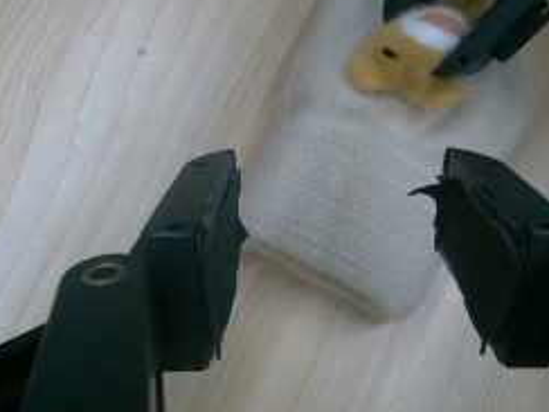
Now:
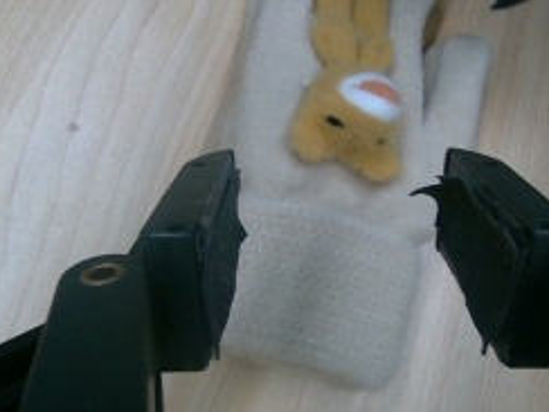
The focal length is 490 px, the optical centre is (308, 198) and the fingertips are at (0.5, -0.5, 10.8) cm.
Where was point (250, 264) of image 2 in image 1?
[300, 172]
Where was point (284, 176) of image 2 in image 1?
[344, 99]
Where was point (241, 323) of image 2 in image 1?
[282, 223]
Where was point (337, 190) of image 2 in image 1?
[391, 121]
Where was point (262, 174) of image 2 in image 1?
[324, 93]
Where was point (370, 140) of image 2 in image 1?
[423, 71]
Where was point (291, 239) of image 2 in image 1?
[342, 157]
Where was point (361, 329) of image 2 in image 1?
[392, 255]
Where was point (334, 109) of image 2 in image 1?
[390, 40]
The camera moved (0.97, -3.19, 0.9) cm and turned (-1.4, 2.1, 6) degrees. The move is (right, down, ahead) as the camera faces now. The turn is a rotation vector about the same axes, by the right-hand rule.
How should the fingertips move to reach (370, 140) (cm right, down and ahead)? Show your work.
Match in image 1: (423, 71)
Lens distortion: small
Corrected for the turn = (423, 71) rotated by (1.4, -2.1, -6) degrees = (390, 49)
Shift in y = 49 - 140 = -91 px
Pixels from centre = 49 - 198 = -149 px
Depth = (focal length * move down - pixels from centre * move ahead) / shift = (490 * (-3.19) - (-149) * 0.9) / (-91) = (-1563.1 - (-134.1)) / (-91) = -1429 / (-91) = 15.7 cm
Right of the camera = (x - centre x) * depth / focal length = (370 - 308) * 15.7 / 490 = 2.0 cm
Down from the camera = (y - centre y) * depth / focal length = (140 - 198) * 15.7 / 490 = -1.9 cm
Offset = (right, down, depth) - fingertips = (2.0, -1.9, 15.7) - (0.5, -0.5, 10.8) = (1.5, -1.4, 4.9) cm
Between the fingers? no
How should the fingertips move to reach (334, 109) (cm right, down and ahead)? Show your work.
Match in image 1: (390, 40)
Lens distortion: small
Corrected for the turn = (390, 40) rotated by (1.4, -2.1, -6) degrees = (355, 21)
Shift in y = 21 - 109 = -88 px
Pixels from centre = 21 - 198 = -177 px
Depth = (focal length * move down - pixels from centre * move ahead) / shift = (490 * (-3.19) - (-177) * 0.9) / (-88) = (-1563.1 - (-159.3)) / (-88) = -1403.8 / (-88) = 16.0 cm
Right of the camera = (x - centre x) * depth / focal length = (334 - 308) * 16.0 / 490 = 0.8 cm
Down from the camera = (y - centre y) * depth / focal length = (109 - 198) * 16.0 / 490 = -2.9 cm
Offset = (right, down, depth) - fingertips = (0.8, -2.9, 16.0) - (0.5, -0.5, 10.8) = (0.3, -2.4, 5.2) cm
Between the fingers? no
